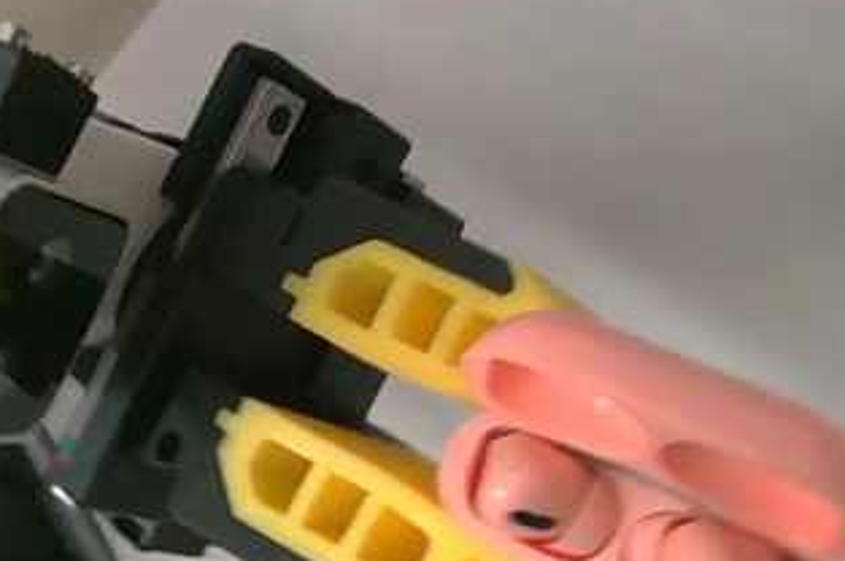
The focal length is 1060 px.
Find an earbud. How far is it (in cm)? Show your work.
Location: (541, 494)
Opposite edges: (479, 472), (617, 518)
Apparent span = √((617 - 479)² + (518 - 472)²) = 145 px
Real span ≈ 2.2 cm
Distance = focal length · real span / apparent span = 1060 · 2.2 / 145 = 16.1 cm
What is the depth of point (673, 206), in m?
0.409
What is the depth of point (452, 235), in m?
0.175
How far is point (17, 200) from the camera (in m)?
0.141
